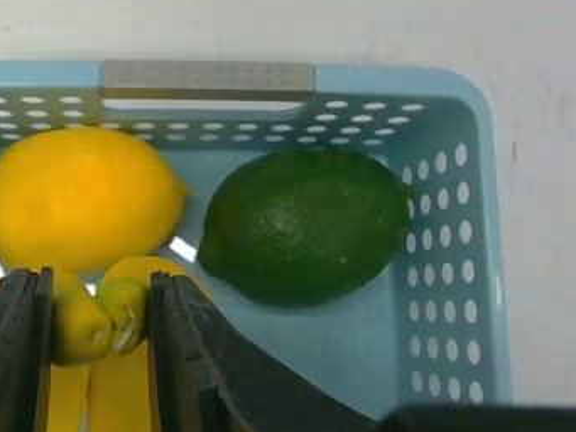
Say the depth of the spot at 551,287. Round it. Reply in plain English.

The range from the camera to the spot at 551,287 is 38 centimeters.

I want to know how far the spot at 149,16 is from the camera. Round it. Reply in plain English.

From the viewpoint of this photo, the spot at 149,16 is 35 centimeters away.

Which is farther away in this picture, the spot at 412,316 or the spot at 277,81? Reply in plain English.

Of the spot at 412,316 and the spot at 277,81, the one farther from the camera is the spot at 412,316.

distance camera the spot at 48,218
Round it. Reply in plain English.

The z-distance from the camera to the spot at 48,218 is 27 centimeters.

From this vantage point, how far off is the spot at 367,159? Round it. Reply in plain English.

The z-distance from the camera to the spot at 367,159 is 31 centimeters.

